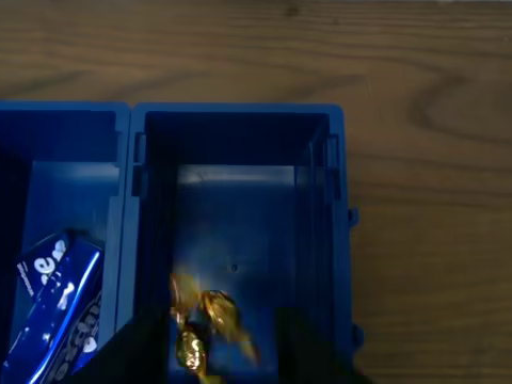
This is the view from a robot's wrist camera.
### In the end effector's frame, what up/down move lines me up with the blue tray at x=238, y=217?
5 centimetres down

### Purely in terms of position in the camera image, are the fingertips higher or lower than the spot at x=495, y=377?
higher

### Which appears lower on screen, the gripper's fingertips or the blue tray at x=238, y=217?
the gripper's fingertips

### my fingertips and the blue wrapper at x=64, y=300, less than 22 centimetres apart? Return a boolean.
true

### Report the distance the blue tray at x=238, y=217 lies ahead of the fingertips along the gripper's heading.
13 centimetres

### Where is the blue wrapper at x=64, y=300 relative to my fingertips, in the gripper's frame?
9 centimetres left, 6 centimetres down and 6 centimetres forward

